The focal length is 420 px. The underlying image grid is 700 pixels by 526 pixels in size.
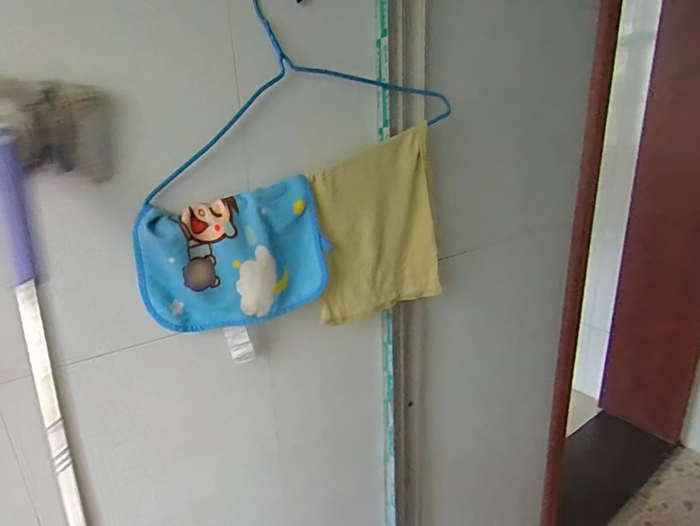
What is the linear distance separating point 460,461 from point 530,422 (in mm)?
262

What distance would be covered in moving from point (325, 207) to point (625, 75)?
2.096 m

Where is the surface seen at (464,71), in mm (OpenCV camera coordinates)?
(296, -495, 1096)

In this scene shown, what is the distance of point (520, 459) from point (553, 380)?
30.1 centimetres

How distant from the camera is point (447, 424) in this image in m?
1.351

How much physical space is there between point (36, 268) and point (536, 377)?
1231 mm

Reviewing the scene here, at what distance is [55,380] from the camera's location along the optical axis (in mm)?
327

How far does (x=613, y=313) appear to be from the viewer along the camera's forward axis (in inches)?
80.86

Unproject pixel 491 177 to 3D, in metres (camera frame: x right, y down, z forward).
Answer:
(0.406, -0.244, 1.211)

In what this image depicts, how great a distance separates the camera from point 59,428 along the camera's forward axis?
0.318 m

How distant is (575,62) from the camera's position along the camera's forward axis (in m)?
0.910

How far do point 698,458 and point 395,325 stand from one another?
85.09 inches

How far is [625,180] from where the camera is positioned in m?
1.798

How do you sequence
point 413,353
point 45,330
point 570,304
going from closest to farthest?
point 45,330, point 413,353, point 570,304

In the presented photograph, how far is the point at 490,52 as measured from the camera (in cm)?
100.9

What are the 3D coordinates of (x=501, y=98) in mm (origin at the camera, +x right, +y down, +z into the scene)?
(390, -422, 1089)

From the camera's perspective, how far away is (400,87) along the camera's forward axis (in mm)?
623

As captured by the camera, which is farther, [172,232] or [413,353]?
[413,353]

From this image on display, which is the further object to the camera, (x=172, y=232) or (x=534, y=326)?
(x=534, y=326)

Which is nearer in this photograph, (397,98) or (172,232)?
(172,232)

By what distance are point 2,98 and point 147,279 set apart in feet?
0.709

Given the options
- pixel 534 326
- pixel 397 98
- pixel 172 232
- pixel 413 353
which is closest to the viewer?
pixel 172 232

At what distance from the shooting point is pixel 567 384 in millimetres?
1193
